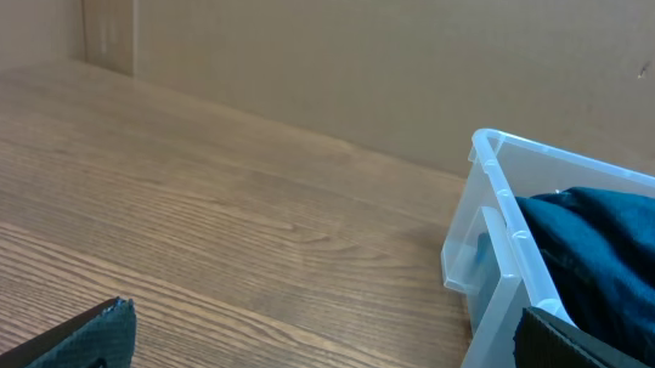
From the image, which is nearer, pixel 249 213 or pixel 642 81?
pixel 249 213

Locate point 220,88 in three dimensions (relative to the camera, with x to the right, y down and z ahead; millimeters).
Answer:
(-172, -154, 631)

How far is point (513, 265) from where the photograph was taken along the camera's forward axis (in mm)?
222

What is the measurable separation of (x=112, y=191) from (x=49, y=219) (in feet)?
0.205

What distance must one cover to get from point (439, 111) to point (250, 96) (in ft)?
0.956

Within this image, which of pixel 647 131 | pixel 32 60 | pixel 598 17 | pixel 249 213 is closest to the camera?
pixel 249 213

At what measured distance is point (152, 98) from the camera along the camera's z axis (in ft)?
1.949

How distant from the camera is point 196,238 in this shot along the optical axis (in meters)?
0.353

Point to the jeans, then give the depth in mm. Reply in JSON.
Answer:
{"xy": [626, 237], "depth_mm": 278}

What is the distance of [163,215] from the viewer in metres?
0.371

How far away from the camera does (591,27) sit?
1.630 feet

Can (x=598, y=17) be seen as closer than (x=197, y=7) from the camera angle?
Yes

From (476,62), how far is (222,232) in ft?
1.336

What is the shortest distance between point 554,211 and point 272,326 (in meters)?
0.246

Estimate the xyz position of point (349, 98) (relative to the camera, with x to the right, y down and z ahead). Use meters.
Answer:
(0.032, -0.129, 0.598)

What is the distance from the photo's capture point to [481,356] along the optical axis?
0.259 meters

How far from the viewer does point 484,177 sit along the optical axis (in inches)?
12.87

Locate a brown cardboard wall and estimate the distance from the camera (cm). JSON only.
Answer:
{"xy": [359, 49], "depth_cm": 56.1}

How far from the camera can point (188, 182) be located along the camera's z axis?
1.398 feet
